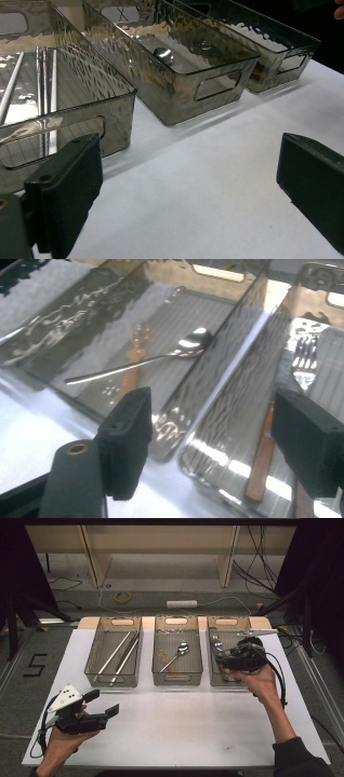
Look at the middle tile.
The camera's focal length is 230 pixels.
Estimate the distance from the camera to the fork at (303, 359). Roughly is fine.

267 mm

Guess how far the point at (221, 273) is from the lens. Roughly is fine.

330 mm

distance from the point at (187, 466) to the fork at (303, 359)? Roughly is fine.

205 mm

